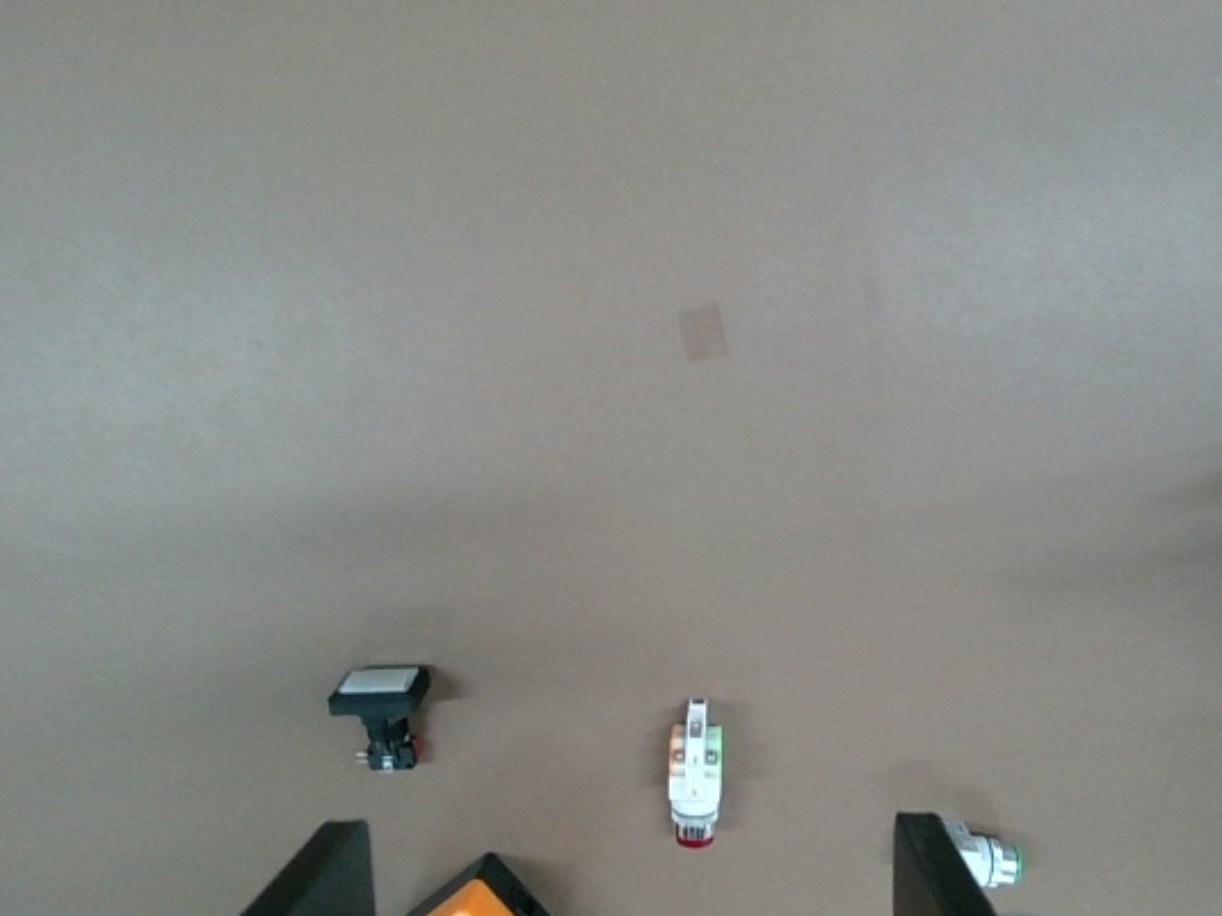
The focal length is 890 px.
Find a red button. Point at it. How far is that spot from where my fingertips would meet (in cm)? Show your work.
Where the fingertips would meet: at (639, 838), depth ≈ 16.4 cm
Red button: at (693, 775), depth ≈ 50.3 cm
Ahead = object depth - fingertip depth = 50.3 - 16.4 = 33.9 cm
Right of the fingertips ≈ 0.9 cm
Down from the fingertips ≈ 9.3 cm
Distance = √(ahead² + right² + down²) = √(33.9² + 0.9² + 9.3²) = 35.2 cm
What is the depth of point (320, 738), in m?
0.544
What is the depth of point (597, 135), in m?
0.483
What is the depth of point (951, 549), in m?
0.516
